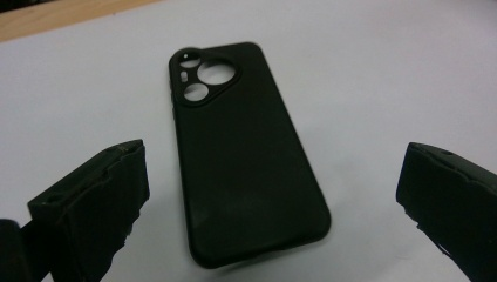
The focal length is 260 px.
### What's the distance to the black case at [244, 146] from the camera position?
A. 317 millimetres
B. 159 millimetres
B. 159 millimetres

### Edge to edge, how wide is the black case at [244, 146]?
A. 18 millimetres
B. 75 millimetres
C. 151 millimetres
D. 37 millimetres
B. 75 millimetres

